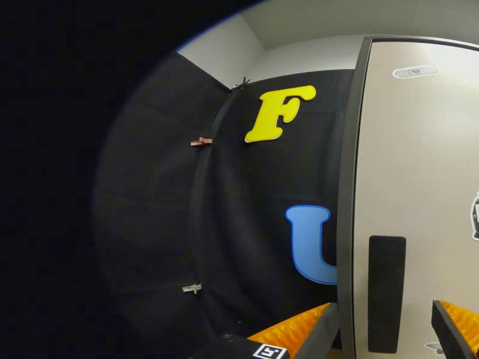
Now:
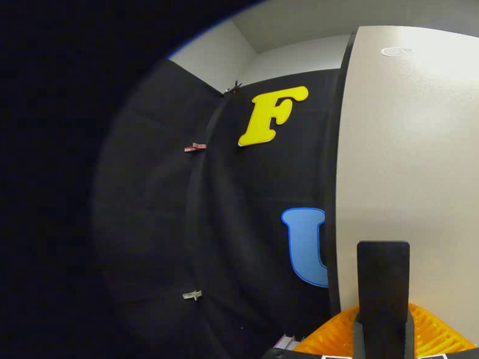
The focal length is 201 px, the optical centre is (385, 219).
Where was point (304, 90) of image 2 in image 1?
[311, 89]
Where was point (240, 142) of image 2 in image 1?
[246, 139]
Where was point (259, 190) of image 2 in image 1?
[264, 187]
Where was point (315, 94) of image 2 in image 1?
[323, 94]
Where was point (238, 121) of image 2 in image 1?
[245, 117]
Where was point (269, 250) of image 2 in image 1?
[272, 246]
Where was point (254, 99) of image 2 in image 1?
[262, 97]
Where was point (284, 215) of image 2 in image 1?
[288, 212]
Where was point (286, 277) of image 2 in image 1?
[287, 273]
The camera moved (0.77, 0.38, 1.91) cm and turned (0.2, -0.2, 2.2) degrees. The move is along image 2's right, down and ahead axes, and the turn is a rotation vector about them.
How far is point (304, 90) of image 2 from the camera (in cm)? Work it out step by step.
Same point in image 1: (311, 89)
Lens distortion: too large to triangulate
Estimated depth ~ 62.7 cm
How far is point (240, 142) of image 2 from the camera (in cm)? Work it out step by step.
Same point in image 1: (246, 139)
Lens distortion: too large to triangulate
Estimated depth ~ 60.1 cm
